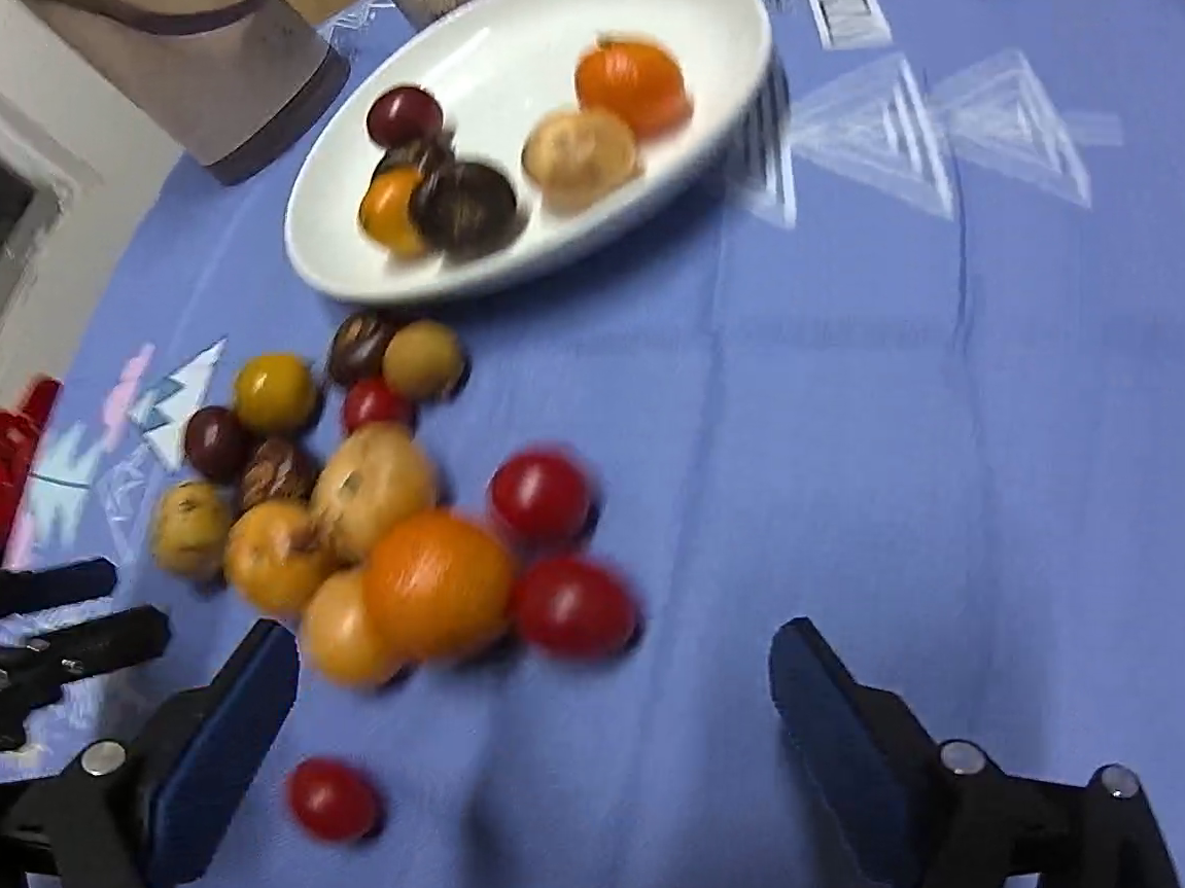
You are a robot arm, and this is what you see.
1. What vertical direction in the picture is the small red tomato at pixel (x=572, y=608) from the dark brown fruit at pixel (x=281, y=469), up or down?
Down
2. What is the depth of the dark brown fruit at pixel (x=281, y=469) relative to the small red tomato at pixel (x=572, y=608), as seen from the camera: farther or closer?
Farther
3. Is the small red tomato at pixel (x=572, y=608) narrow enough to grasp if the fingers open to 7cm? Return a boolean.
True
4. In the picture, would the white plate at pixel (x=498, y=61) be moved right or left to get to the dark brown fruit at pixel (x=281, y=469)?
Left
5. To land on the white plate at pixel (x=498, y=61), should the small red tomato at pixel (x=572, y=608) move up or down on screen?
Up
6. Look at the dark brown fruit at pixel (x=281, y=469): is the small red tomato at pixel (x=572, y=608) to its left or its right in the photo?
Right
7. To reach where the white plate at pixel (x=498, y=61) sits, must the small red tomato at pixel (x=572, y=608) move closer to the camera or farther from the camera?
Farther
